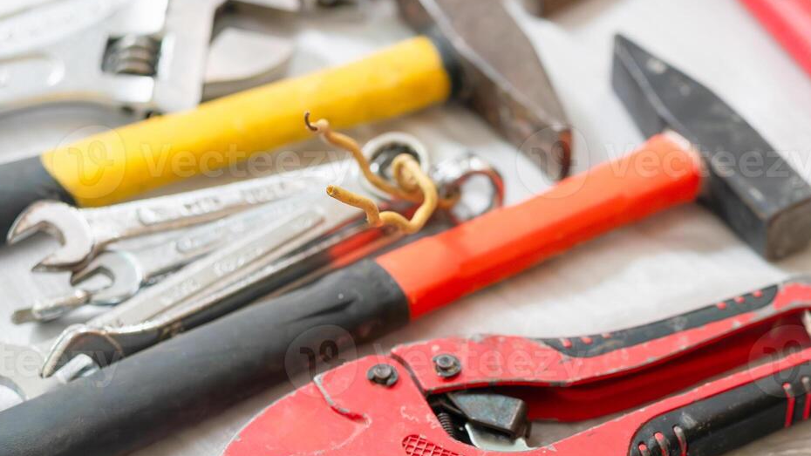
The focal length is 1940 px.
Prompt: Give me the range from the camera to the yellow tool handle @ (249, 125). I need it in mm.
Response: 618

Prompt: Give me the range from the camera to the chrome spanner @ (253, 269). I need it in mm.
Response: 580

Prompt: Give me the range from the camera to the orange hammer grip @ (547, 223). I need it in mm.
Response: 598

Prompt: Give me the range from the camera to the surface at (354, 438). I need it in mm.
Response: 530

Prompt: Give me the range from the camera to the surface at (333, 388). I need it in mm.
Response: 540

